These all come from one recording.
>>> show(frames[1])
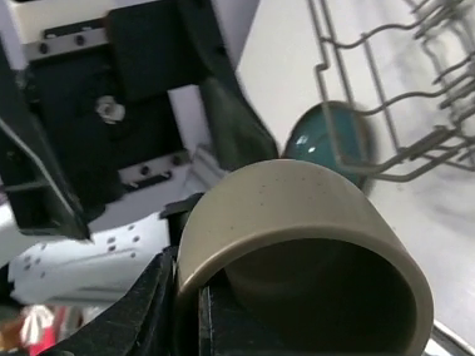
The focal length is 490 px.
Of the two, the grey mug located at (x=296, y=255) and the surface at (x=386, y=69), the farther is the surface at (x=386, y=69).
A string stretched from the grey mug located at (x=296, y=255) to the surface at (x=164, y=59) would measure 16.3 cm.
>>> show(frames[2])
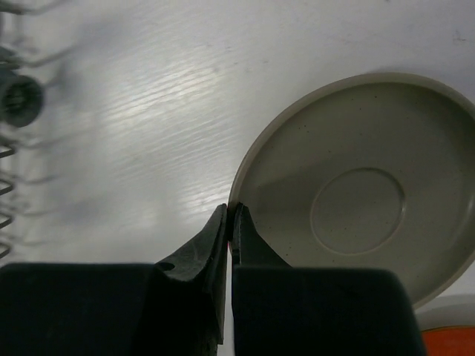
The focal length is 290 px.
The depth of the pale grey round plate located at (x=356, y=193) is 15.8 cm.
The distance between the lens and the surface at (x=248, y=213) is 12.9 cm.
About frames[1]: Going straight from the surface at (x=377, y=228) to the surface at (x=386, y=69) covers 43.8 cm.
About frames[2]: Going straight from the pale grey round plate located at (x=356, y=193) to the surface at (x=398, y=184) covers 2.2 cm.
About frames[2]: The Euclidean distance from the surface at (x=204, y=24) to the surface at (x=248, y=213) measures 10.5 cm.
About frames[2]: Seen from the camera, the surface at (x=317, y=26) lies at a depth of 14.9 cm.
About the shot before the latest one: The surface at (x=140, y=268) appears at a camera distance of 53.7 cm.
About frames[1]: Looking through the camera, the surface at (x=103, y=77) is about 28.1 cm away.
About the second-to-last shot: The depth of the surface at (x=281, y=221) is 11.6 cm.
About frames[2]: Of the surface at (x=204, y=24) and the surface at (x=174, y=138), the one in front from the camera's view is the surface at (x=204, y=24).
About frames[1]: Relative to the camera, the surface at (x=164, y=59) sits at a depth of 28.6 cm.
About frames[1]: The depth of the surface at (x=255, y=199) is 12.8 cm.
